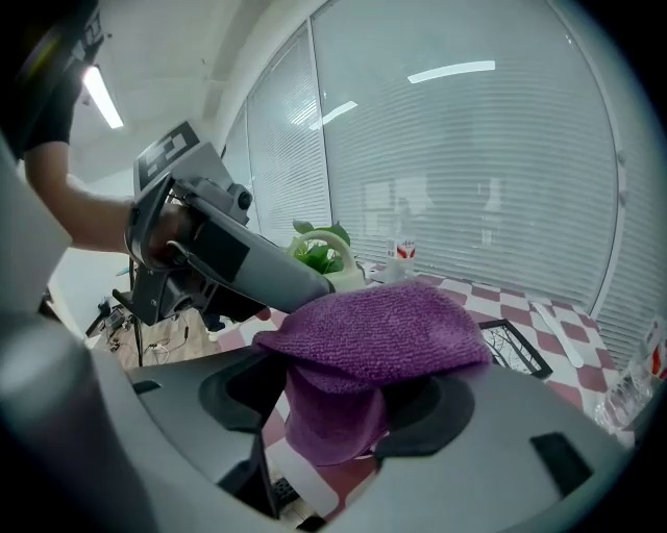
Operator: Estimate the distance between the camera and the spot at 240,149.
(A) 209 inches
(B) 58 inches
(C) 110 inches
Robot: B
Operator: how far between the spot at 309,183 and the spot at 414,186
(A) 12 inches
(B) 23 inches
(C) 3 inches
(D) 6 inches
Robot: B
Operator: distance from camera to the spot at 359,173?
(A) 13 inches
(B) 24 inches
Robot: B
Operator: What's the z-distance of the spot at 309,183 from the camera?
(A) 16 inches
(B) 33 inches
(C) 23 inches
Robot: B
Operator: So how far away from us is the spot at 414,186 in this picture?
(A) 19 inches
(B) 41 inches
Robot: A
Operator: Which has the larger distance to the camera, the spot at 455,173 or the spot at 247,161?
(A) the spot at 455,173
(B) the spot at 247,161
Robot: B
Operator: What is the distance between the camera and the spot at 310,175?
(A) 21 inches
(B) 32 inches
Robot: B
